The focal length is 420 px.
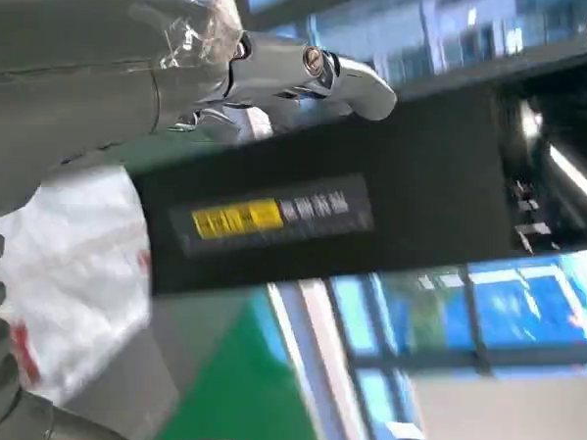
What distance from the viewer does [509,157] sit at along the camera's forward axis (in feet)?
1.03

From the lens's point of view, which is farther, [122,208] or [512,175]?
[122,208]

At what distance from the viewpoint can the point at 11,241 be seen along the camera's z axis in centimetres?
35.4

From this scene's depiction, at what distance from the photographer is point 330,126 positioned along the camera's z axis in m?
0.34

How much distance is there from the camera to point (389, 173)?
34.3cm

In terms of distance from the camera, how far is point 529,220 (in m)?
0.32

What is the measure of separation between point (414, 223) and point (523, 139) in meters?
0.10

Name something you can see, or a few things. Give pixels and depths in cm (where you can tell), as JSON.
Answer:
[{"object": "post", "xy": [340, 200], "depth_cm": 36.5}, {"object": "parcel", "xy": [79, 278]}]

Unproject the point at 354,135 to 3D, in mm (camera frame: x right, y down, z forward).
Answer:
(49, -68, 341)

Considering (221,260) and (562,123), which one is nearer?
(562,123)

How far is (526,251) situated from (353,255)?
0.457ft

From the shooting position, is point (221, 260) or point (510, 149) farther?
point (221, 260)

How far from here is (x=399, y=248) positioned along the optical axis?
1.193 ft

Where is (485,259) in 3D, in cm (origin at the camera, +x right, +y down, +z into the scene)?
(15.7, 3.2, 34.3)

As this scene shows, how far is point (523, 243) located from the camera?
328 mm

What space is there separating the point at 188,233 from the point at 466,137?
10.79 inches

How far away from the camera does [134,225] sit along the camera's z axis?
0.45 meters

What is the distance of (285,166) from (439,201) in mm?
132
